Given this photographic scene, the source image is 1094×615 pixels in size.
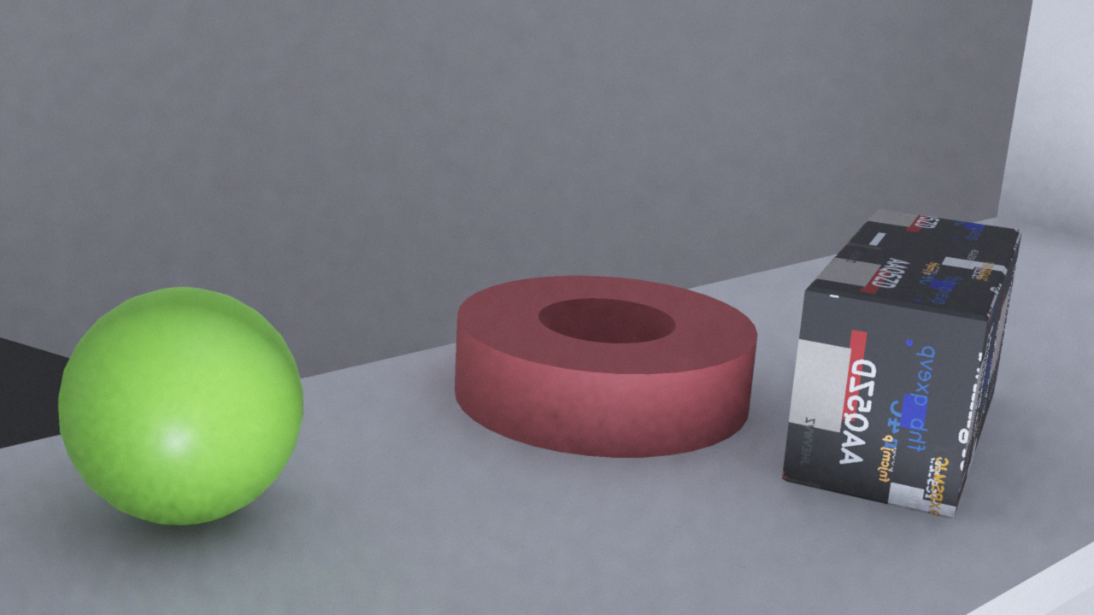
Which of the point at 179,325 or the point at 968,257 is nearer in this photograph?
the point at 179,325

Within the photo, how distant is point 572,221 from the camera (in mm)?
3020

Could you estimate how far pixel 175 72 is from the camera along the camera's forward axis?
3.484 m

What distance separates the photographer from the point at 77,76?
366.1 cm

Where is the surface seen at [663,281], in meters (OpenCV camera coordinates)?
(0.258, -0.058, 2.946)

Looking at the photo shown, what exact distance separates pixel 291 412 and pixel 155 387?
0.083ft

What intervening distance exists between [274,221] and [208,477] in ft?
10.816

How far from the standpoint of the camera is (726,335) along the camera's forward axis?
11.94 inches

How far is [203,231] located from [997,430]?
343.5 cm

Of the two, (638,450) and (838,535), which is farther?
(638,450)

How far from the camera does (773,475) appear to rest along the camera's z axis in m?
0.278

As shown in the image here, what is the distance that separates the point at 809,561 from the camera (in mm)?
244

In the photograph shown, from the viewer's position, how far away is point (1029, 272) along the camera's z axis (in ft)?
1.438

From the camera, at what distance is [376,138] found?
10.583ft

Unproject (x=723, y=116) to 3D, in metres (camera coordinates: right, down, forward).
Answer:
(0.368, -0.399, 2.781)

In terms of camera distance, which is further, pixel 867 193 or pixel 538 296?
pixel 867 193

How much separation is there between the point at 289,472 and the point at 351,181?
10.099ft
